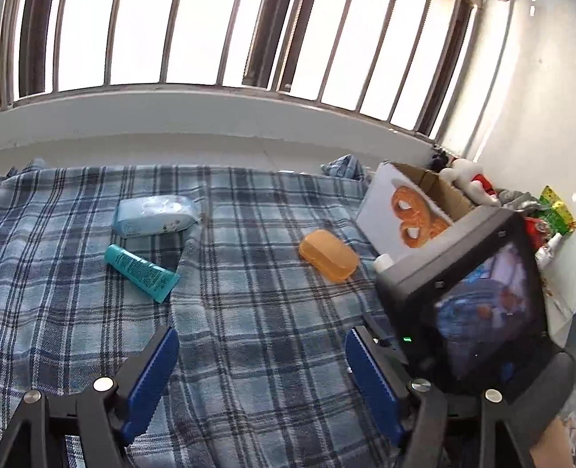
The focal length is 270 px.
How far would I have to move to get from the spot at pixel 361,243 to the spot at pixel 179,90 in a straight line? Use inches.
Approx. 17.0 inches.
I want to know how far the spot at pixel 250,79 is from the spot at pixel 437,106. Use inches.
Approx. 27.4 inches.
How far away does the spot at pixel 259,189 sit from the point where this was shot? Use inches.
Approx. 14.2 inches.
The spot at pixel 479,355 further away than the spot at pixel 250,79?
No.
